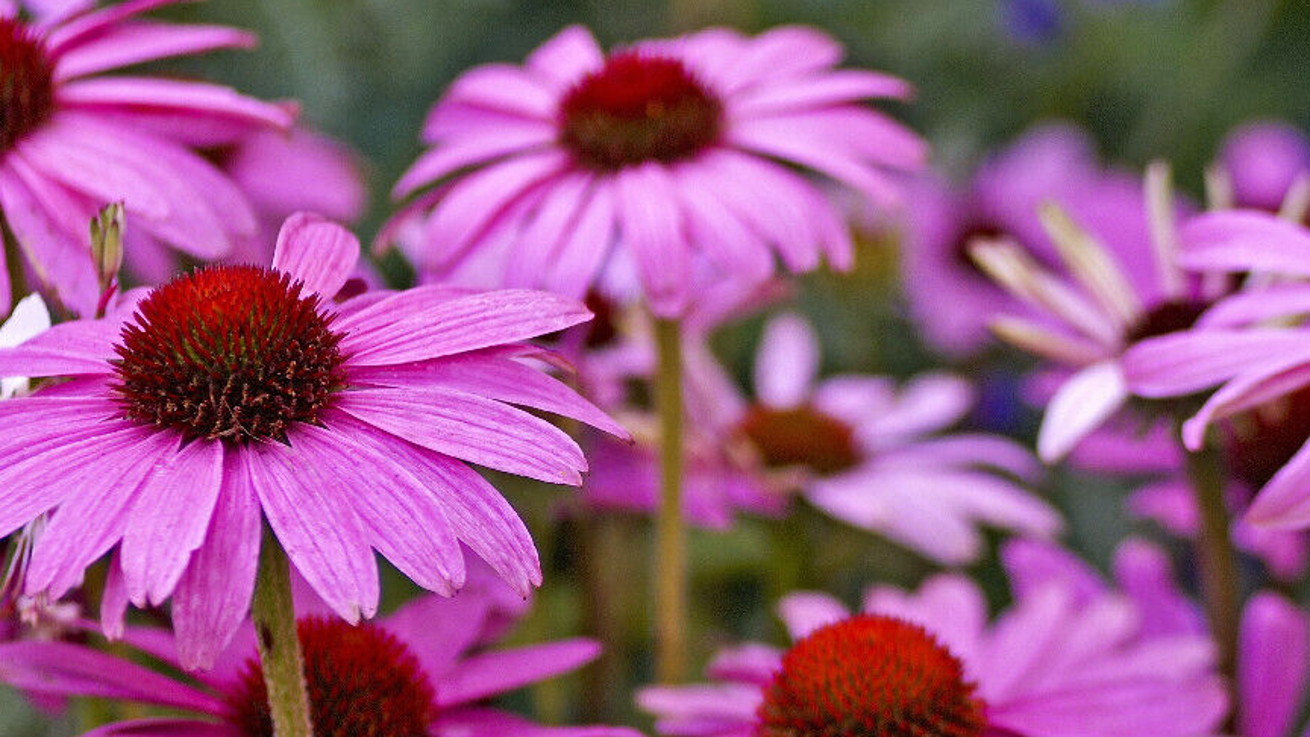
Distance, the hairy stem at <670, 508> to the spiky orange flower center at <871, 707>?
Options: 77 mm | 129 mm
77 mm
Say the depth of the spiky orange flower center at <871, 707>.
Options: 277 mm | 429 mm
429 mm
